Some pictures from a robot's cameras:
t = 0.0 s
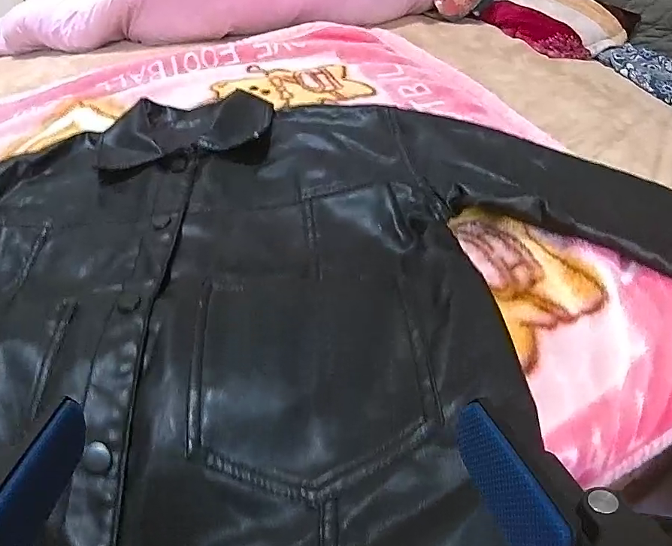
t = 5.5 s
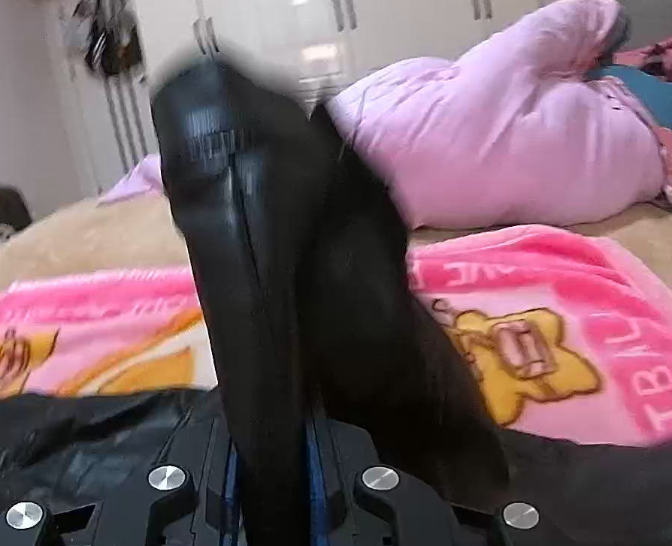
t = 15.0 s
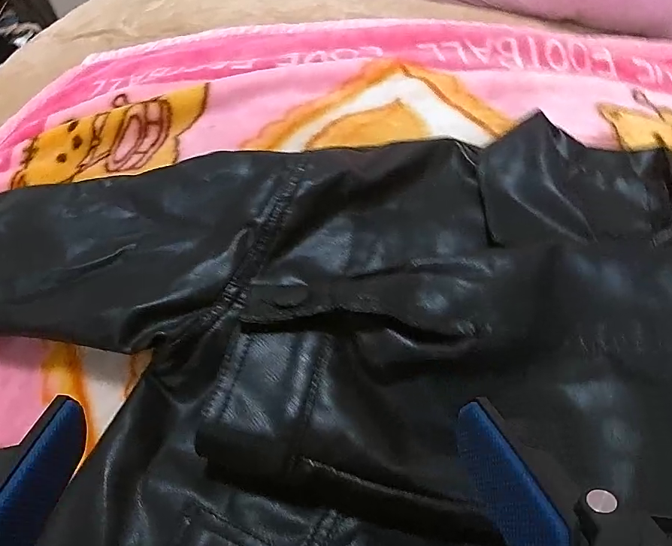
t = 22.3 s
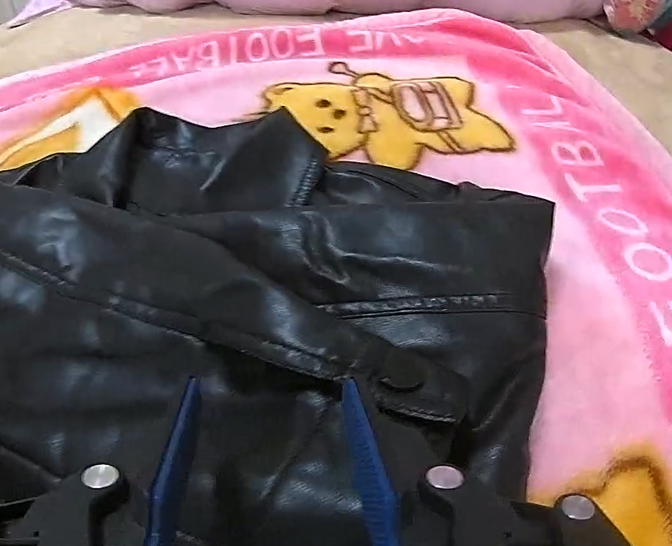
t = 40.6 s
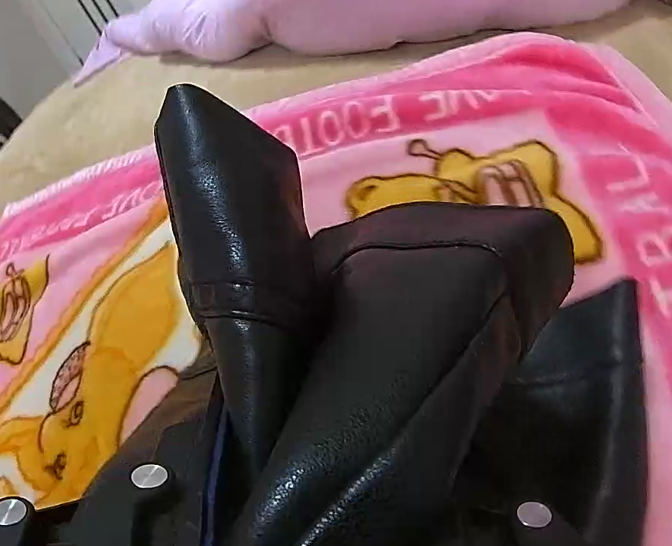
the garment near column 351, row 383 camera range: 3.3 inches
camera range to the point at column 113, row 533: 2.3 inches
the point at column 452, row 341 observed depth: 3.7 inches
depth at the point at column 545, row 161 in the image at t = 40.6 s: 15.0 inches
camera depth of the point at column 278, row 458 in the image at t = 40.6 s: 2.9 inches
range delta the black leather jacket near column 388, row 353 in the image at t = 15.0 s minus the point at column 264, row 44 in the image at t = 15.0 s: -13.5 inches
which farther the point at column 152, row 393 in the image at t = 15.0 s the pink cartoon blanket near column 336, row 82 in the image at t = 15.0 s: the pink cartoon blanket near column 336, row 82 in the image at t = 15.0 s
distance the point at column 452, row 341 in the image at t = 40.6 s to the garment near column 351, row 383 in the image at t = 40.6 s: 1.0 inches
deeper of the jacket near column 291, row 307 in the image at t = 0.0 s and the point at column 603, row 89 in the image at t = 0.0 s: the point at column 603, row 89 in the image at t = 0.0 s
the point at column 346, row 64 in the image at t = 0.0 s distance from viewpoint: 26.1 inches
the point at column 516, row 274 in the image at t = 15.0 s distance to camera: 8.7 inches
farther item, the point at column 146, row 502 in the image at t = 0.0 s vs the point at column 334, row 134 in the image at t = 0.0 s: the point at column 334, row 134 in the image at t = 0.0 s
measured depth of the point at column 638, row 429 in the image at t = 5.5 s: 11.9 inches
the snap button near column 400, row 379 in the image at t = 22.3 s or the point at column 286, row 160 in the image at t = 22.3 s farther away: the point at column 286, row 160 in the image at t = 22.3 s
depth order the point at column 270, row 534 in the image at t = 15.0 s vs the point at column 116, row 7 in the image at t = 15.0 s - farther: the point at column 116, row 7 in the image at t = 15.0 s
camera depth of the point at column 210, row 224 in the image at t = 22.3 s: 8.9 inches
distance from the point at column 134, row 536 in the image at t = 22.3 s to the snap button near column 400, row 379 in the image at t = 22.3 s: 4.1 inches
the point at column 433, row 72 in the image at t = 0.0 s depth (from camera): 25.4 inches
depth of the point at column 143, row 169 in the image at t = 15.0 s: 15.0 inches
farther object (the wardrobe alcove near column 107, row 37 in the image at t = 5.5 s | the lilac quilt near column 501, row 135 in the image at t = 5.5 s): the wardrobe alcove
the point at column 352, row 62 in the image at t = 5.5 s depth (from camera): 95.9 inches
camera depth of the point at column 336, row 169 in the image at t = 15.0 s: 11.4 inches
